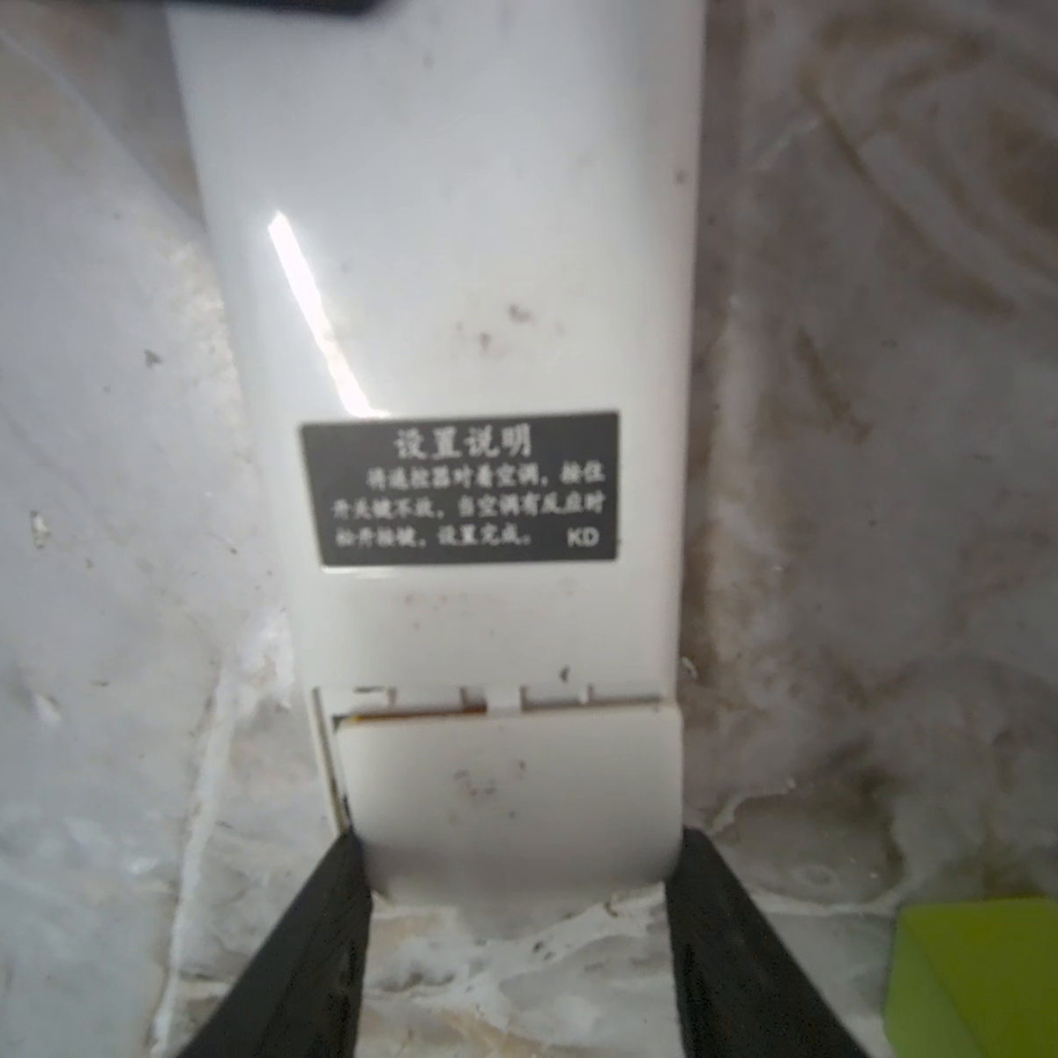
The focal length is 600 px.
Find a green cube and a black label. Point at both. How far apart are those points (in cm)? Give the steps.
Green cube: pixel (1002, 986), depth: about 9.9 cm
Black label: pixel (425, 490), depth: about 6.7 cm
Difference across the image: about 11.9 cm
Depth difference = 9.9 - 6.7 = 3.2 cm
Straight-line distance = sqrt(difference across the image^2 + depth difference^2) = sqrt(11.9^2 + 3.2^2) = 12.3 cm
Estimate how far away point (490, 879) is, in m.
0.088
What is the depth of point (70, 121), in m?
0.077
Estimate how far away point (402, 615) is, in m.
0.073
